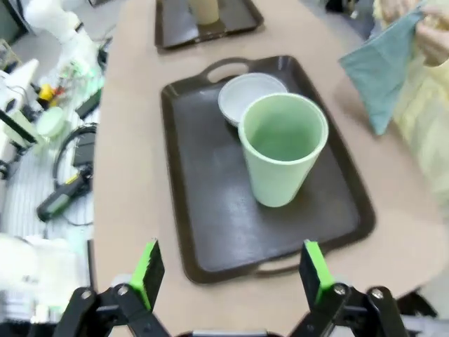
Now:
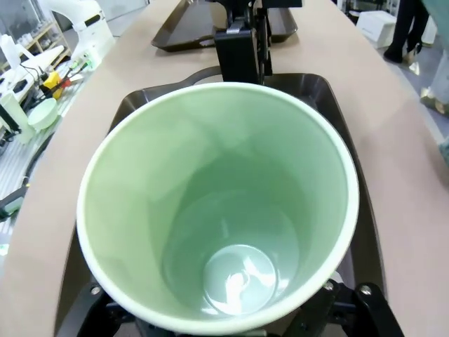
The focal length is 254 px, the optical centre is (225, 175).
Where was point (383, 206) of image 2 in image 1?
[345, 127]
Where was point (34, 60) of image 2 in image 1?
[12, 78]
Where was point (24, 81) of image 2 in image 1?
[14, 100]
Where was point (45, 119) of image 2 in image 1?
[56, 127]
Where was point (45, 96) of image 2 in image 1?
[42, 108]
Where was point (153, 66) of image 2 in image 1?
[161, 63]
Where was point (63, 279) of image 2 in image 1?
[176, 213]
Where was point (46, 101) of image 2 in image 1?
[52, 110]
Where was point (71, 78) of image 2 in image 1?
[64, 87]
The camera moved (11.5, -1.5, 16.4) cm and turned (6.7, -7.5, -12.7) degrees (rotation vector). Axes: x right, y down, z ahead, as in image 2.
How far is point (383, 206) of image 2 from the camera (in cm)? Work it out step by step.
Match in image 1: (345, 127)
Lens distortion: too large to triangulate
Depth by eye ≈ 22.6 cm
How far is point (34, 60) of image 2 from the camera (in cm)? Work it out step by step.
Match in image 1: (12, 78)
Lens distortion: too large to triangulate
Depth by eye ≈ 91.5 cm
